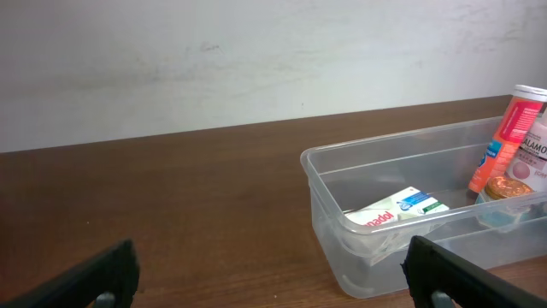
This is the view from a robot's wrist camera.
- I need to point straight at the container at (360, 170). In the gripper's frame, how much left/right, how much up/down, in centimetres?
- right 10.0 cm, down 8.7 cm
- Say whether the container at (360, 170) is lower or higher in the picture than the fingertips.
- higher
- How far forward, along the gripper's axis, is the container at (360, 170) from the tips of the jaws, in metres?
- about 0.211 m
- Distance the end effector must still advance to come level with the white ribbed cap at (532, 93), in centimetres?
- about 23.1 cm
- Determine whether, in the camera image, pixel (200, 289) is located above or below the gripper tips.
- below
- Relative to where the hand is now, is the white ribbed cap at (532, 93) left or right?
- right
